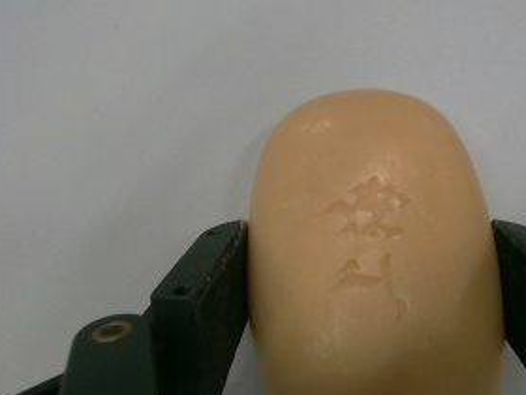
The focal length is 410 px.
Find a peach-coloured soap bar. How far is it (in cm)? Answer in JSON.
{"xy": [376, 303], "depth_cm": 7.6}
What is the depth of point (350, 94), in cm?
9.5
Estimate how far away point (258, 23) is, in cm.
13.9
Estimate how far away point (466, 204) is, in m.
0.086
